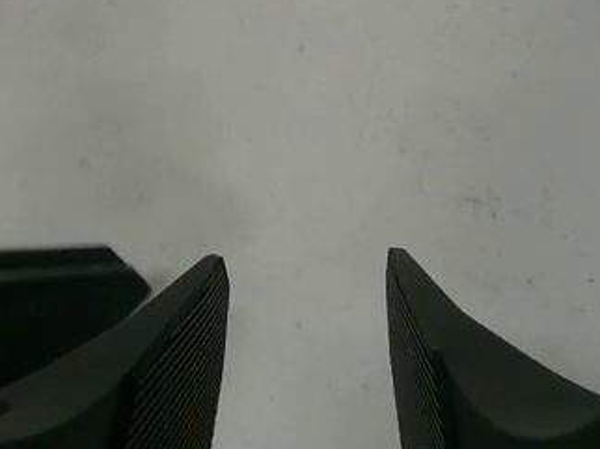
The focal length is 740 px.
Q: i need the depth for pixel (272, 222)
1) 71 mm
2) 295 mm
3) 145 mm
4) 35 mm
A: 2
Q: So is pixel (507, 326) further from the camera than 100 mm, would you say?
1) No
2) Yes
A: 2
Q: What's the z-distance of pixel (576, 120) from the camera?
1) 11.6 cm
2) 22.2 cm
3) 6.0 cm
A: 2
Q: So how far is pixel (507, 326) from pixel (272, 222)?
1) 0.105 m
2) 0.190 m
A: 1
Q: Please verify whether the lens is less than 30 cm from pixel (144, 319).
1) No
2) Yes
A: 2
